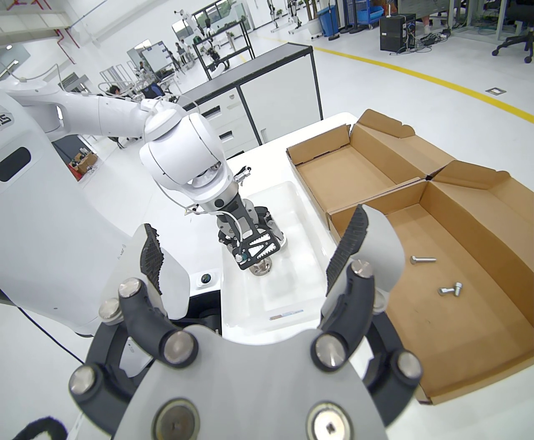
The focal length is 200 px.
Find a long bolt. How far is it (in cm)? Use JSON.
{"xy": [422, 260], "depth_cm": 35.1}
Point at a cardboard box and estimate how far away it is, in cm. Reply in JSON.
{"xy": [459, 333], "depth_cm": 26.9}
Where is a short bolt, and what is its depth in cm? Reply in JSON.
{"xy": [449, 290], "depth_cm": 30.5}
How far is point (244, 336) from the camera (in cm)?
38.8
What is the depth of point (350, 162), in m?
0.599
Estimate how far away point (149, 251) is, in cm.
9.7
